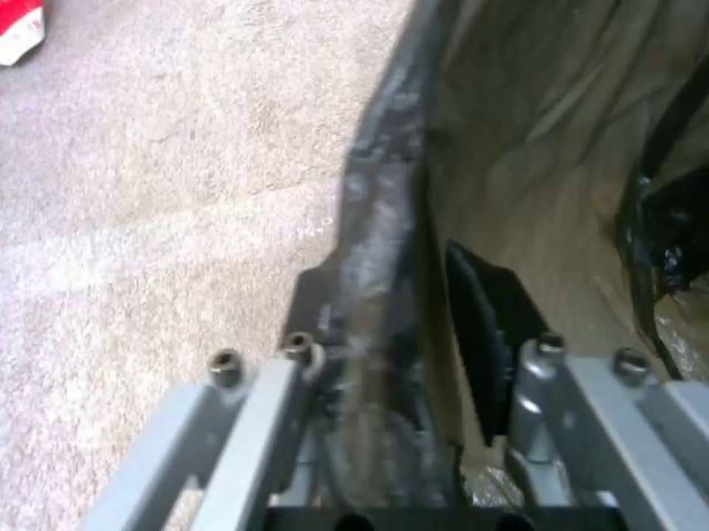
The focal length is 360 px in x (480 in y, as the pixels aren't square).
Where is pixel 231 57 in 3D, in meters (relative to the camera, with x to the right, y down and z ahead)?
(-0.131, -0.174, 0.391)

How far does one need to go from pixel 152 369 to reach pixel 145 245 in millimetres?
90

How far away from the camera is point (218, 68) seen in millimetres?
387

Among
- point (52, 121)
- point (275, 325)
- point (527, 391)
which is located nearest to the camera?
point (527, 391)

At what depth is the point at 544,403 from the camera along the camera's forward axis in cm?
8.2

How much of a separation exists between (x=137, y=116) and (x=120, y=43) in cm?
8.3

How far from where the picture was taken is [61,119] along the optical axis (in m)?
0.386

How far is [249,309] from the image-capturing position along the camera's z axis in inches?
12.46

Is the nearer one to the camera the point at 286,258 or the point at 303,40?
the point at 286,258

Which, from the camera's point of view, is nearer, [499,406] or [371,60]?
[499,406]

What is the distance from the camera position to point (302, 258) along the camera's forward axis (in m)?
0.322

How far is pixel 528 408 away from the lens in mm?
84

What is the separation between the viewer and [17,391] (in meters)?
0.314

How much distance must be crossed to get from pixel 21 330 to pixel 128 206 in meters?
0.124

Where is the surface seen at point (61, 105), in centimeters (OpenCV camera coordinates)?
(-31.5, -13.5, 39.0)

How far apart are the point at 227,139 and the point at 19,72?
26.3 centimetres

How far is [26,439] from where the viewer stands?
301mm

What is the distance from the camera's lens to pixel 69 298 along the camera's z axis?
33.5 cm

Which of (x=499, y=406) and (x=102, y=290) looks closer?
(x=499, y=406)

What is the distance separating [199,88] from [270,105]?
0.079m

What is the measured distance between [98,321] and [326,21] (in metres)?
0.327

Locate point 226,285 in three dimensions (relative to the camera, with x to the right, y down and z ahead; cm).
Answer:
(-11.2, 1.0, 32.4)

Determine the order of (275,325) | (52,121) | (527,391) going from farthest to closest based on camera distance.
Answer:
(52,121), (275,325), (527,391)
